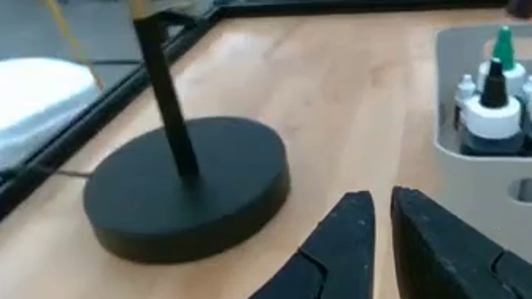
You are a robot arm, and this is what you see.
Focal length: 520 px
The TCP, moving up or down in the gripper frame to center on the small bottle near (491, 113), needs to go 3.8 centimeters down.
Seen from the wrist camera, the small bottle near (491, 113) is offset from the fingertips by 7.5 centimeters to the right.
